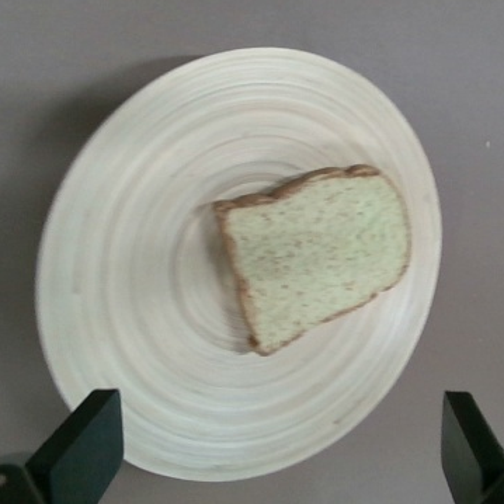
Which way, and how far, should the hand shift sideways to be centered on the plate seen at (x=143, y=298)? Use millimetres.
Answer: left 102 millimetres
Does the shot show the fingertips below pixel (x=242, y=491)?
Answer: no
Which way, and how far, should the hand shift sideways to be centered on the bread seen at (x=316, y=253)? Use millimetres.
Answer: right 10 millimetres
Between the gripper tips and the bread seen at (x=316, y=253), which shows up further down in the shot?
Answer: the gripper tips
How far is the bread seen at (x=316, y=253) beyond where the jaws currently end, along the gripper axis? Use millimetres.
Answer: 236 millimetres
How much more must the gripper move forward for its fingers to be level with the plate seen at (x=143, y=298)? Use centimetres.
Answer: 18.7 centimetres
